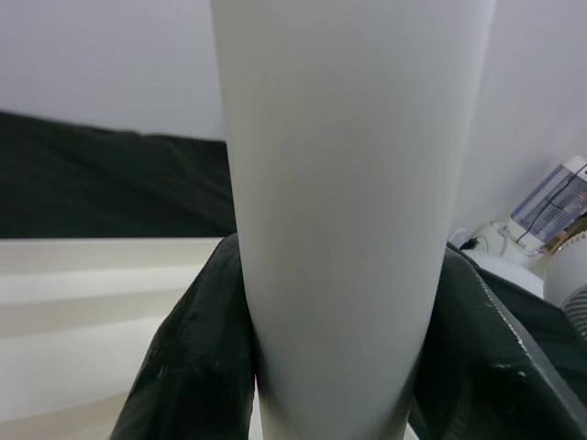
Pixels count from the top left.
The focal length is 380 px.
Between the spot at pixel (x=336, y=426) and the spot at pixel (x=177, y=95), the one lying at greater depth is the spot at pixel (x=177, y=95).
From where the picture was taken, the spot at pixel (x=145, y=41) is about 0.395m away.
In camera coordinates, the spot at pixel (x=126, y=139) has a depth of 0.454m.
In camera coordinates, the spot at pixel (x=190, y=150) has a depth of 0.518m.
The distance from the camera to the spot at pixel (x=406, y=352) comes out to 0.061m.
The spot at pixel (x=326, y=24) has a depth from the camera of 0.050m.
